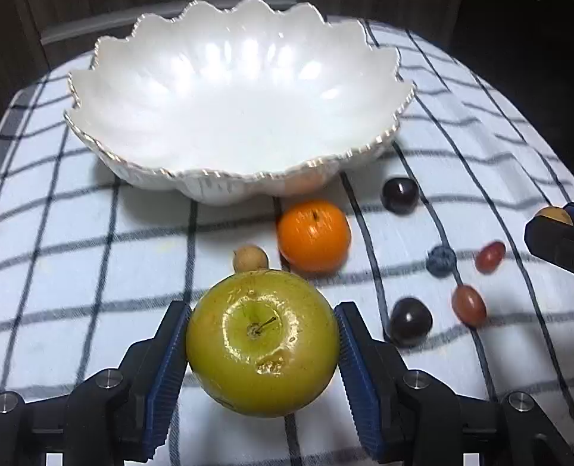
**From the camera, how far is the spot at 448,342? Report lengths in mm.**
208 mm.

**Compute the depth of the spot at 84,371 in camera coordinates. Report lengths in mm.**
182 mm.

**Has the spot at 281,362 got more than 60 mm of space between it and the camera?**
Yes.

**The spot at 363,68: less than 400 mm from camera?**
Yes.

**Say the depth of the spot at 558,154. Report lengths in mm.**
545 mm.

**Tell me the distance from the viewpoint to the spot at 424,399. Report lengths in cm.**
6.8 cm.

